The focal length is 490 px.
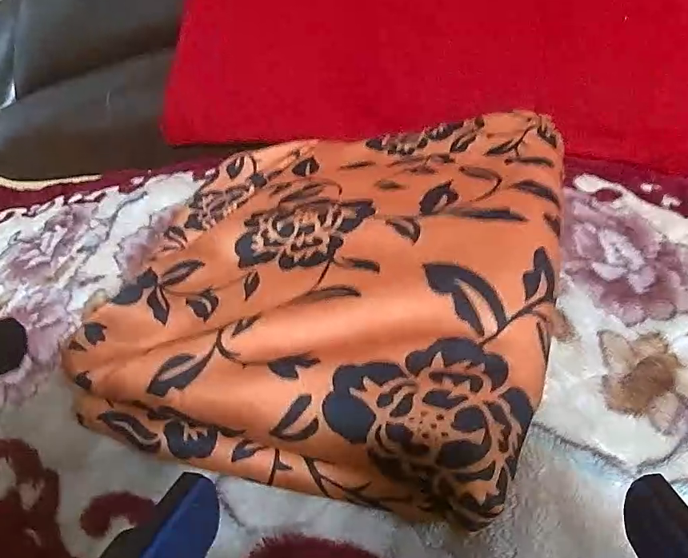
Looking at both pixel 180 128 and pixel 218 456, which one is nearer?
pixel 218 456

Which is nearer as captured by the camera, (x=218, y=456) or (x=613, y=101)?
(x=218, y=456)

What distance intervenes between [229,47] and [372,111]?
193 millimetres

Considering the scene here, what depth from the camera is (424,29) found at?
0.46 meters

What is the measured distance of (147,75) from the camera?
0.67 metres

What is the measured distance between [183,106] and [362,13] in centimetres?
23.3

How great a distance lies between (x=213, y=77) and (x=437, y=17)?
0.26 m

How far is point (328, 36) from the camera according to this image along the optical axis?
49.8 centimetres

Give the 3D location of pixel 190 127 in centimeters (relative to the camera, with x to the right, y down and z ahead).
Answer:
(-18.7, -18.1, 55.3)

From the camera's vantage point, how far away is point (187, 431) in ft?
0.73

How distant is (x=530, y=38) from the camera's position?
16.95 inches

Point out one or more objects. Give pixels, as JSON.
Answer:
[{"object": "garment", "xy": [345, 309]}]

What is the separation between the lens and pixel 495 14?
17.20 inches

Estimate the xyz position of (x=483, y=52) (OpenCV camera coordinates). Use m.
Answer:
(0.133, -0.233, 0.450)

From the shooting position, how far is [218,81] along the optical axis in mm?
534

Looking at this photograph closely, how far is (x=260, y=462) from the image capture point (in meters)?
0.21

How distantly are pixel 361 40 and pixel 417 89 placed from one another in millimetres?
85
